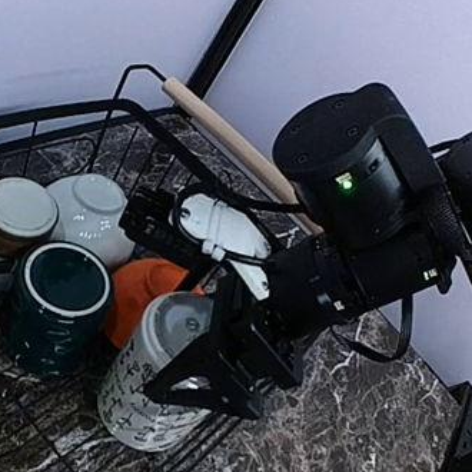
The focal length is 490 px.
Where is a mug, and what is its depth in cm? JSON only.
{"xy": [59, 296], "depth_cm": 36.2}
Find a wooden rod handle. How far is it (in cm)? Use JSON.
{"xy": [199, 110], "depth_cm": 45.0}
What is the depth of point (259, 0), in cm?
72.4
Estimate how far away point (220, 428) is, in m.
0.483
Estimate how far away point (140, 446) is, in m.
0.412
